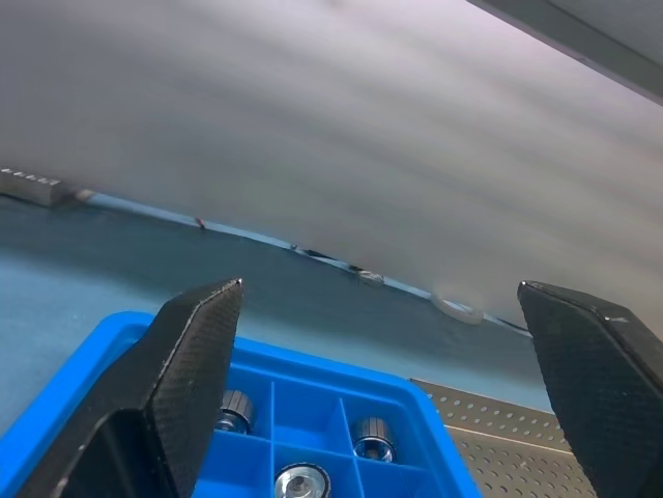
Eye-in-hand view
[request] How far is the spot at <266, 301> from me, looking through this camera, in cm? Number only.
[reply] 48.3
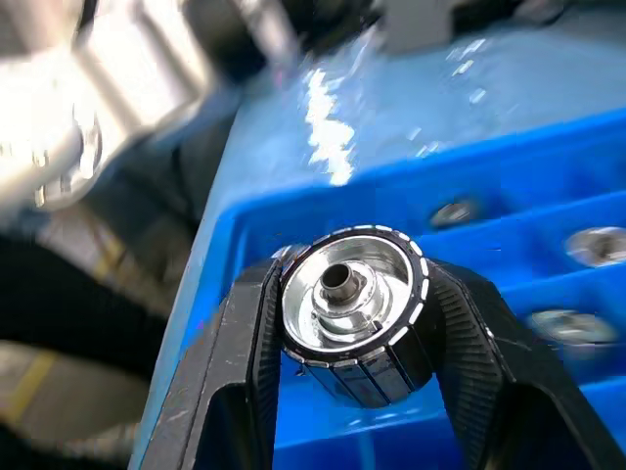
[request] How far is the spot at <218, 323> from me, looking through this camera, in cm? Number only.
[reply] 7.1
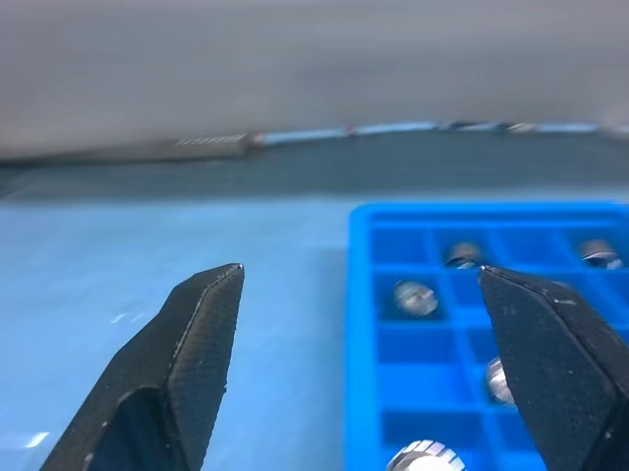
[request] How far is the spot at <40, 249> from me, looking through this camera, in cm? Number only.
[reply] 40.3
